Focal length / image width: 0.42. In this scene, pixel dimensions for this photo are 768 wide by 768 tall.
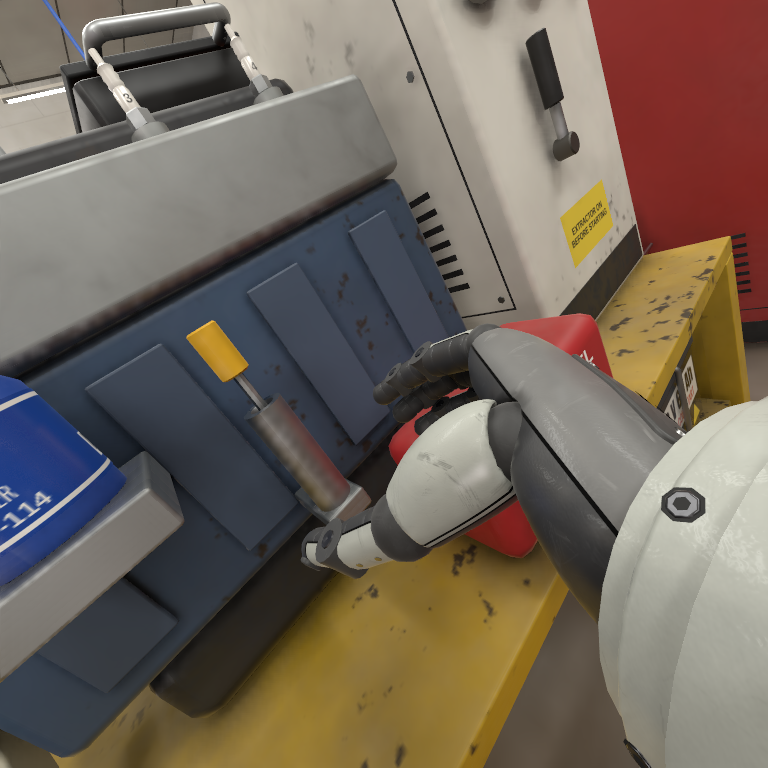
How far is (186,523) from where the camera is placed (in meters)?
0.29

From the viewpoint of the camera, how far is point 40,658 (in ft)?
0.80

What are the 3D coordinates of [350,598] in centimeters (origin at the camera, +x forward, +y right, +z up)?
(38.3, -3.7, -23.6)

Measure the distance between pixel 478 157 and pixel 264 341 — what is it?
33.7 centimetres

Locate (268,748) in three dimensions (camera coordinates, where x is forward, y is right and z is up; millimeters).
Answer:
(299, -99, -313)

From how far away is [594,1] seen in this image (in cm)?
73.9

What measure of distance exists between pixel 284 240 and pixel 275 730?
0.45 meters

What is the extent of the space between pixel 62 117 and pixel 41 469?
5923 mm

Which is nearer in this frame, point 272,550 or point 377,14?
point 272,550

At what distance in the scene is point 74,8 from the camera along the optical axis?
332.5 cm

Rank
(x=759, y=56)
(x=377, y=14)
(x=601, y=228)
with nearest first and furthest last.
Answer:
1. (x=377, y=14)
2. (x=601, y=228)
3. (x=759, y=56)

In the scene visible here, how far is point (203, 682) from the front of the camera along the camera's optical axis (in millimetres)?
322

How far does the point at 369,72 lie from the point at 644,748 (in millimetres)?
597

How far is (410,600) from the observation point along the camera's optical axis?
34.5 centimetres

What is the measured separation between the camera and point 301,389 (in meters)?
0.35

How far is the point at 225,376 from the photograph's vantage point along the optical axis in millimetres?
245

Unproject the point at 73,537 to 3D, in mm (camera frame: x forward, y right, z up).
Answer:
(178, -158, -78)

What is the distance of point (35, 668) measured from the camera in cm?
24.2

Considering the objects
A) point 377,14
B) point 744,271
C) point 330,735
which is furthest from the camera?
point 744,271

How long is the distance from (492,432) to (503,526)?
256 millimetres

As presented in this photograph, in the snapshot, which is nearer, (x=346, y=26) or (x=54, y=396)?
(x=54, y=396)

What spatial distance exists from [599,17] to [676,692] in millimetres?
1171

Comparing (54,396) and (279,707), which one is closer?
(54,396)
